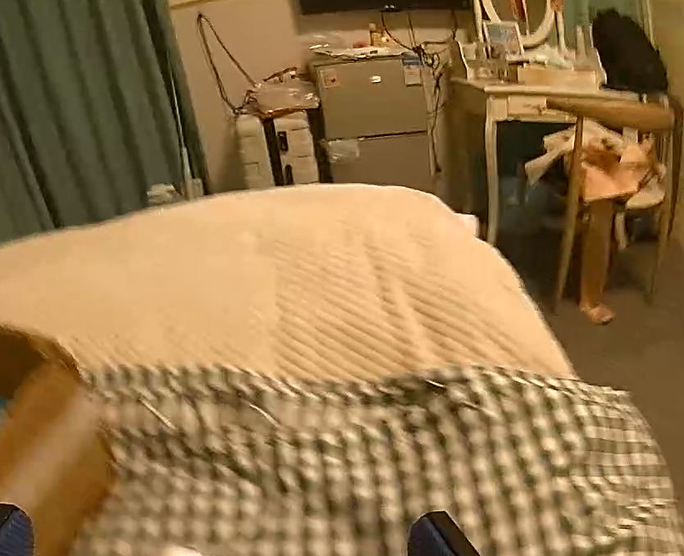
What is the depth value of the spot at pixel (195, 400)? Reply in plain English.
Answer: 40.3 cm from the camera.
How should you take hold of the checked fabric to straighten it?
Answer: Pinch an edge and pull gently.
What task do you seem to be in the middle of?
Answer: I may be tidying or handling things on the bed, though the exact task isn't clear from this one view.
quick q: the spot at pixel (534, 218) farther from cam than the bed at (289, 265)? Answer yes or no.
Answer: yes
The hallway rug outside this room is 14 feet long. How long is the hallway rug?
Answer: 14 feet.
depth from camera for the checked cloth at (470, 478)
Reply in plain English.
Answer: The camera is 33.3 cm from the checked cloth at (470, 478).
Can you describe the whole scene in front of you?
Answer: I'm looking across a bed with a pale, ridged cover and a black-and-white checked fabric, with a brown box-like object at the left. Behind it are a green curtain, a suitcase and a small two-door fridge. On the right, a wooden chair with clothes on it stands by a white dressing table with a mirror.
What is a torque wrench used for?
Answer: It tightens a bolt or nut to a set amount of turning force.
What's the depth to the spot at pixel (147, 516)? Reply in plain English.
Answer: I'd say 32.7 cm.
